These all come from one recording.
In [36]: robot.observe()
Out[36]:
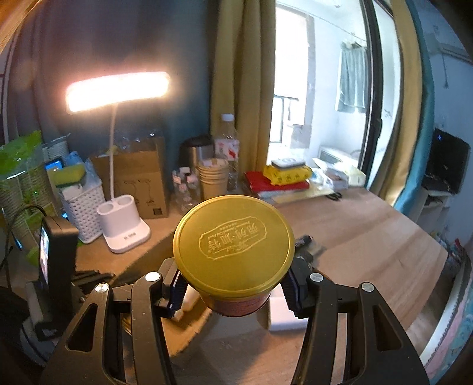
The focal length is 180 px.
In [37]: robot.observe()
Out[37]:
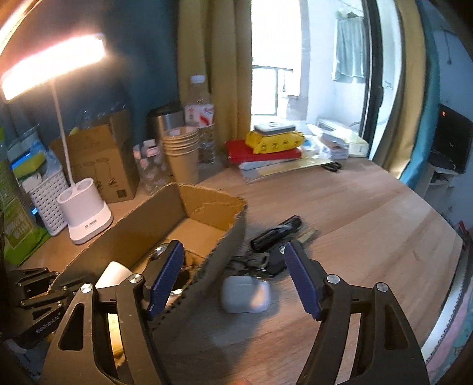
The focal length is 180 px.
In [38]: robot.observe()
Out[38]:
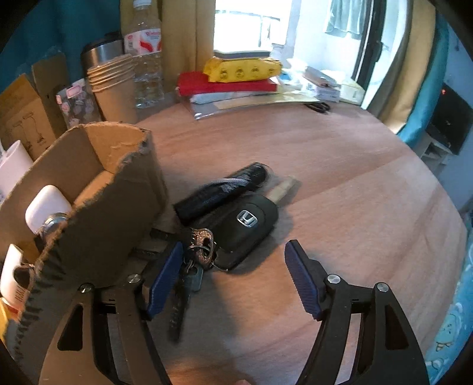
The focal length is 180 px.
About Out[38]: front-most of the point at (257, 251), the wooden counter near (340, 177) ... the point at (257, 251)
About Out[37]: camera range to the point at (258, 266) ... 20.2 centimetres
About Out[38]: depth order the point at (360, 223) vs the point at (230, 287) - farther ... the point at (360, 223)
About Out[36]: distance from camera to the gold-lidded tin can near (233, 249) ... 7.7 centimetres
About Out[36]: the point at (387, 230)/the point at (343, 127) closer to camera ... the point at (387, 230)
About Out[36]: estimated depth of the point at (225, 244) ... 7.9 centimetres
